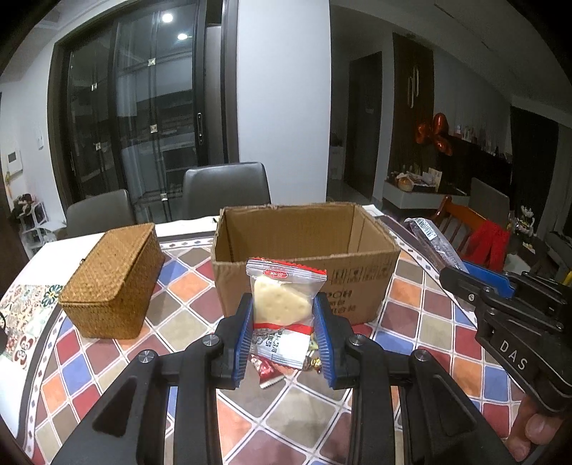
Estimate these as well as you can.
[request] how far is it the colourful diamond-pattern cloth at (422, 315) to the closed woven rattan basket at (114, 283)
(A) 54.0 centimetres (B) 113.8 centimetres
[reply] A
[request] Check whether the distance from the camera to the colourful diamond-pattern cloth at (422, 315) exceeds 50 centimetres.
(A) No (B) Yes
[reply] A
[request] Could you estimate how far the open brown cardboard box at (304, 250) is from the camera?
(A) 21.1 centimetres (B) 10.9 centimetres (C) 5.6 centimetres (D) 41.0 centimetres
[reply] D
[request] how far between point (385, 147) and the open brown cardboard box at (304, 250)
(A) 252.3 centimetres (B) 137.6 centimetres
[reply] A
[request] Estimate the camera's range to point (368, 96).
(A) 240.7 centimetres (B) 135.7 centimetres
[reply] A
